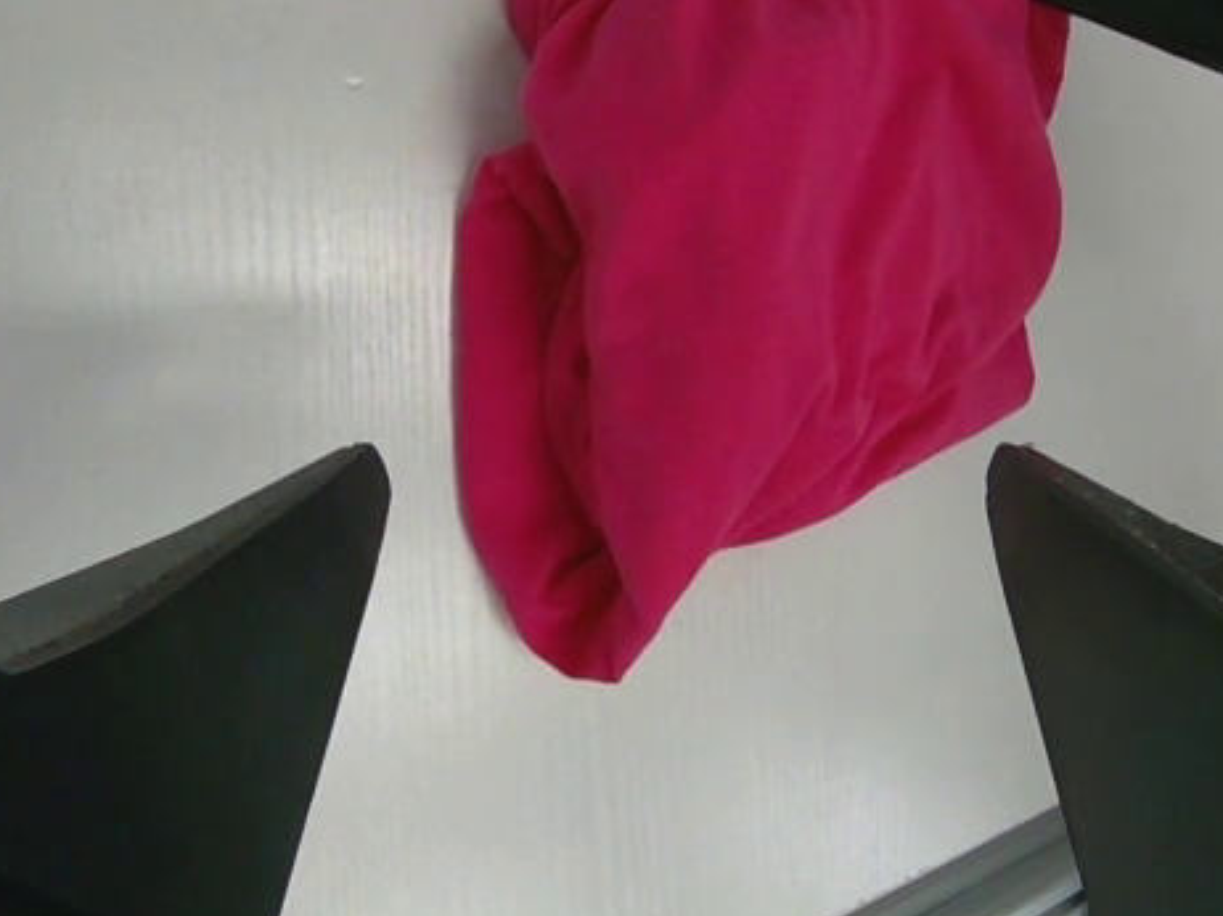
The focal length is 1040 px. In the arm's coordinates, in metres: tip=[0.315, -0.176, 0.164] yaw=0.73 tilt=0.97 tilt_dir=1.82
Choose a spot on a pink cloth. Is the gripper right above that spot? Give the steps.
Pink cloth: pixel (753, 263)
Where the gripper would land: (363, 385)
Offset right in the picture ≈ 0.082 m
Offset up in the picture ≈ 0.031 m
Picture right, in the arm's axes = (cos(yaw), sin(yaw)) = (cos(0.73), sin(0.73)) = (0.745, 0.667)
Picture up, in the arm's axes = (-sin(yaw), cos(yaw)) = (-0.667, 0.745)
Move = offset right × picture right + offset up × picture up = 0.082 × (0.745, 0.667) + 0.031 × (-0.667, 0.745) = (0.040, 0.078) m
Target = tip + move = (0.315, -0.176) + (0.040, 0.078) = (0.355, -0.098) m
Distance to move = √(0.040² + 0.078²) = 0.088 m
Lined up (within 0.02 m)? 0.088 ≥ 0.02, so no
